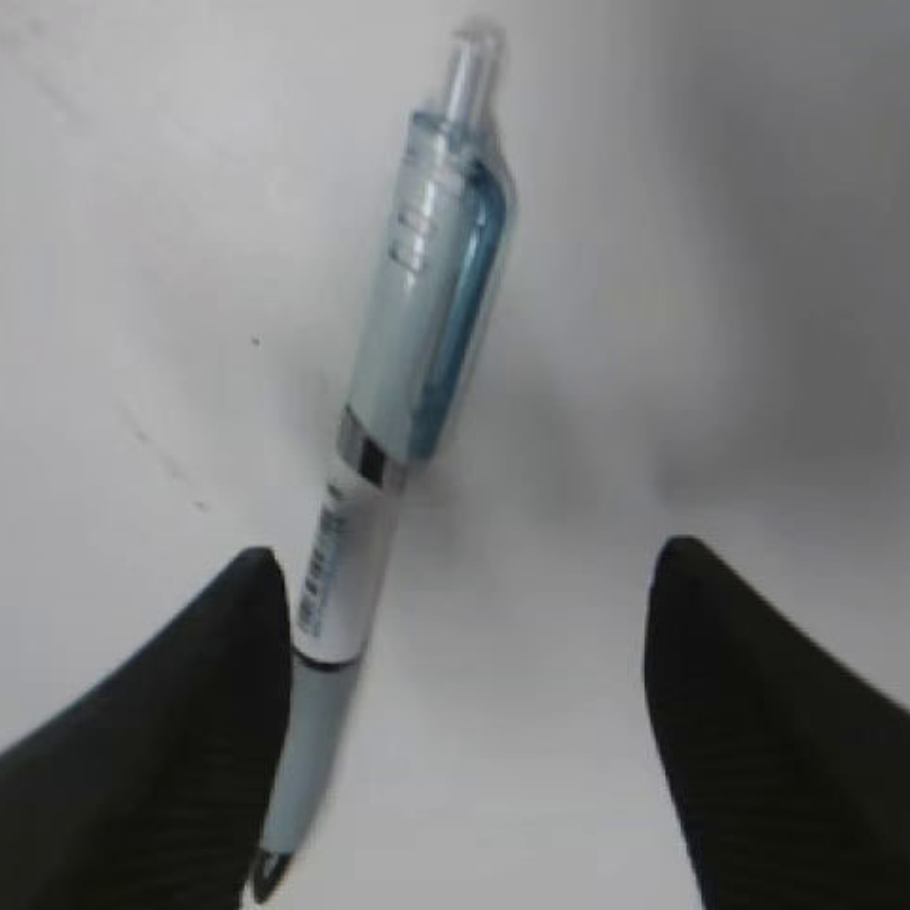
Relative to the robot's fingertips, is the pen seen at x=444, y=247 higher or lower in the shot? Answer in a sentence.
The pen seen at x=444, y=247 is higher in the shot.
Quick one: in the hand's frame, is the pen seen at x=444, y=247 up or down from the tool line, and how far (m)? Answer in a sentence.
The gripper's vertical error to the pen seen at x=444, y=247, expressed in its own frame, is 0.044 m up.
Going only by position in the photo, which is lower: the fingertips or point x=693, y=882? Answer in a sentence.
In the photo, point x=693, y=882 appears lower than the fingertips.
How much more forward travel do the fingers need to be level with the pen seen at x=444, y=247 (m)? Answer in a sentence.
In the gripper's forward direction, the gap from the tips to the pen seen at x=444, y=247 measures 0.020 m.
